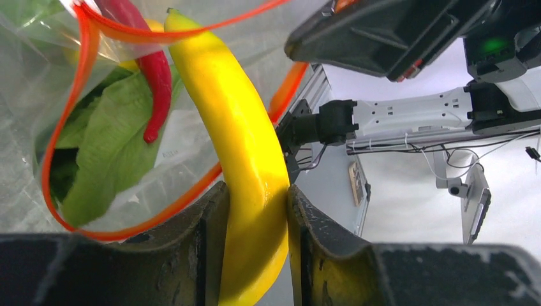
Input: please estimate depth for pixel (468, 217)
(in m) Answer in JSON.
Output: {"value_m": 0.732}
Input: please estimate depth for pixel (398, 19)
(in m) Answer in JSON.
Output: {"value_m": 0.166}
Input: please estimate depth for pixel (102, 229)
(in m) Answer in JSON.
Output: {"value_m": 0.290}
